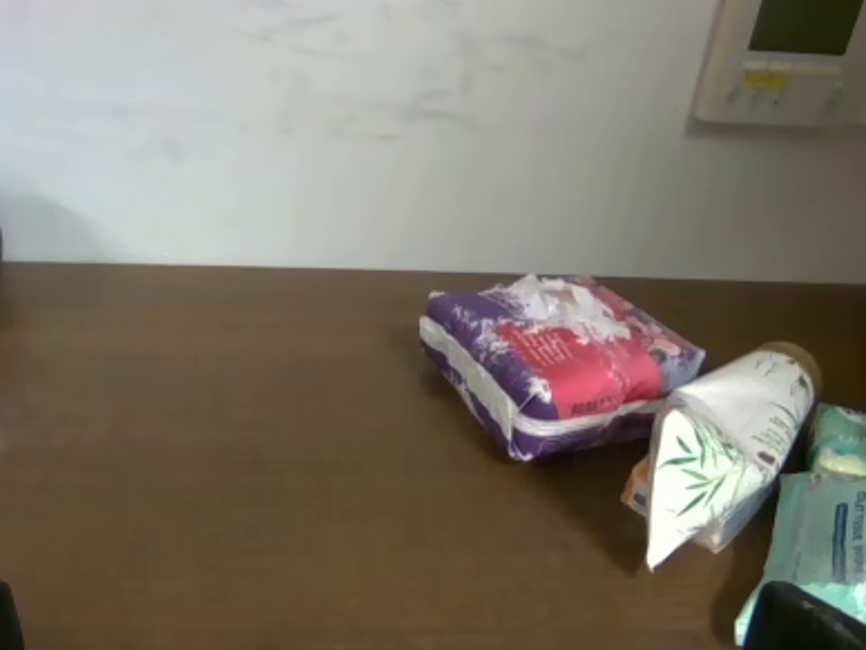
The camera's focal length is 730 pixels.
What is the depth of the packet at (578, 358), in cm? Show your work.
Actual size ≈ 13.6 cm
Endpoints: (451, 382), (681, 339)
Size in pixels = √((681 - 451)² + (382 - 339)²) = 234 px
Depth = focal length × actual size / size in pixels = 730 × 13.6 / 234 = 42.4 cm
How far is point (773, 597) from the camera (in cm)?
8.9
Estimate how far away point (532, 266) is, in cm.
66.2
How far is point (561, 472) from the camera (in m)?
0.40
